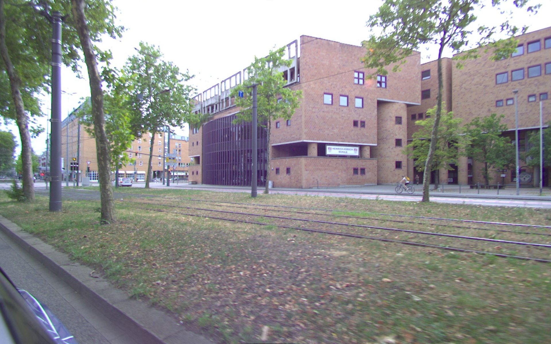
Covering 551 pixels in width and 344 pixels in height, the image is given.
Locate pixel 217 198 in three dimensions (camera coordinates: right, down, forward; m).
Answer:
(-3.63, 1.81, 19.42)

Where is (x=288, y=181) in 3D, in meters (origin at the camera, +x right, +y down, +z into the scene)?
(2.34, 1.34, 39.59)

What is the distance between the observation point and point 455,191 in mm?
29261

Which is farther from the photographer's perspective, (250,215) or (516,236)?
(250,215)

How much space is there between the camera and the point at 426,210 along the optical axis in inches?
439

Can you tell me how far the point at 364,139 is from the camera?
41067 mm

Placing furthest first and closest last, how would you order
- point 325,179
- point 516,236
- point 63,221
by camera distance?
point 325,179, point 63,221, point 516,236

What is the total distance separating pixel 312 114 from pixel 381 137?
12990 mm

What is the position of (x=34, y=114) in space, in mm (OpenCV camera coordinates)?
(-22808, -5283, 27573)

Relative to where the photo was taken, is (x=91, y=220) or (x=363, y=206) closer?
(x=91, y=220)

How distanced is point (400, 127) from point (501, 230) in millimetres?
39529

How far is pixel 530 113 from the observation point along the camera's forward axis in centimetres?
3844

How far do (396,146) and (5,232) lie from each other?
44.5m

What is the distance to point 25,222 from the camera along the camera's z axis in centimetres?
790

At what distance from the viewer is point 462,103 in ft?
147

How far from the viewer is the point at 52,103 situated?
1042 cm

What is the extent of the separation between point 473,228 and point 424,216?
2.28 meters

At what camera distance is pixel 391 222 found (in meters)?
8.83

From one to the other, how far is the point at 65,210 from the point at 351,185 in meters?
35.0

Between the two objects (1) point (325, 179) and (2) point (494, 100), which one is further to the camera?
(2) point (494, 100)

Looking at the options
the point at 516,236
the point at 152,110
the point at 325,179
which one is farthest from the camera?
the point at 325,179

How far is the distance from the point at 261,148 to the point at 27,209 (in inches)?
1368

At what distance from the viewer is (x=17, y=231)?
6932 millimetres
